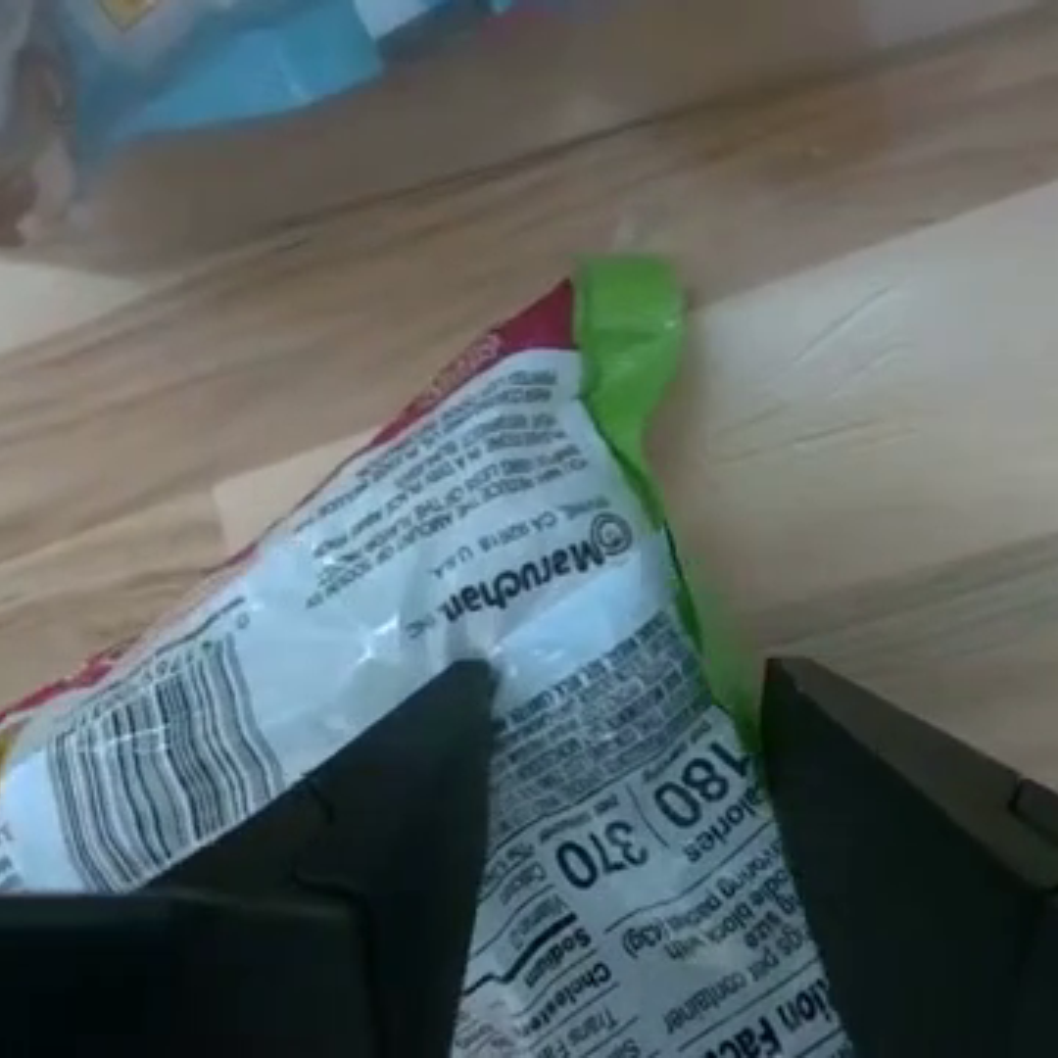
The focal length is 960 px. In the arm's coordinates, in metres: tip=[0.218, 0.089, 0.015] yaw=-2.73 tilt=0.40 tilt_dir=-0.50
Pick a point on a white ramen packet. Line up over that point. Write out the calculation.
White ramen packet: pixel (401, 589)
Spot straight below the gripper: (640, 703)
Error right in the image ≈ -0.024 m
Error up in the image ≈ 0.014 m
Image right, in the arm's axes = (cos(yaw), sin(yaw)) = (cos(-2.73), sin(-2.73)) = (-0.916, -0.400)
Image up, in the arm's axes = (-sin(yaw), cos(yaw)) = (0.400, -0.916)
Move = error right * image right + error up * image up = -0.024 * (-0.916, -0.400) + 0.014 * (0.400, -0.916) = (0.028, -0.003) m
Target = tip + move = (0.218, 0.089) + (0.028, -0.003) = (0.246, 0.086) m
Length of the move = sqrt(0.028^2 + (-0.003)^2) = 0.028 m
Lined up before the move (within 0.02 m)? 0.028 >= 0.02, so no
